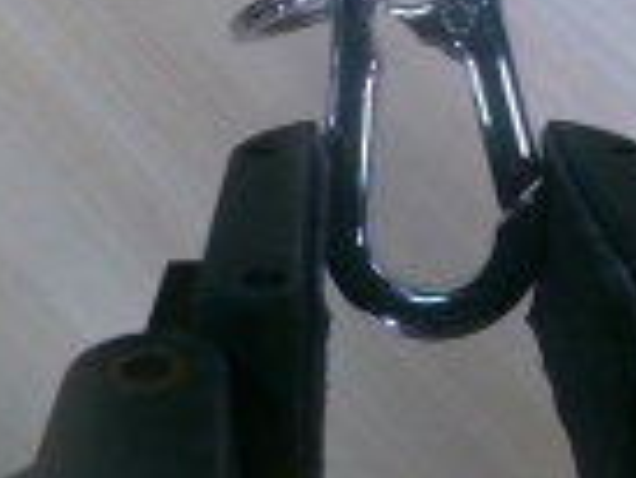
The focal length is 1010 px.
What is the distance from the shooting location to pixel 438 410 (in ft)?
0.65

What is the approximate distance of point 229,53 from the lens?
0.19 meters

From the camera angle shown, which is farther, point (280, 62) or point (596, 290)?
point (280, 62)

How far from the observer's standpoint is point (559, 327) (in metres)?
0.10

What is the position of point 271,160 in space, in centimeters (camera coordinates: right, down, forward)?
(-0.5, -0.8, 10.1)

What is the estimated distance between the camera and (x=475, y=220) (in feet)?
0.62

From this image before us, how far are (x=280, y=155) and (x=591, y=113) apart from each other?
0.10 m

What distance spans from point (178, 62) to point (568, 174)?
115 millimetres

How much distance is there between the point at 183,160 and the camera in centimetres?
19.7

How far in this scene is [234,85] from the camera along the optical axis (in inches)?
7.61

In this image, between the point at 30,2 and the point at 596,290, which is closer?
the point at 596,290

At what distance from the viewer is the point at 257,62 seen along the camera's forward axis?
19.2 centimetres

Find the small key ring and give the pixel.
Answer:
[299,2]

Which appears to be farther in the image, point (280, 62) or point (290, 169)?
point (280, 62)

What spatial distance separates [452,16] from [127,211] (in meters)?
0.10

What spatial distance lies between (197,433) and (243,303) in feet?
0.04

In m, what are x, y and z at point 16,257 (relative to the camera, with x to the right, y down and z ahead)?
(-0.061, 0.003, 0.206)

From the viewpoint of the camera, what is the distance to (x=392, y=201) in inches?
7.57
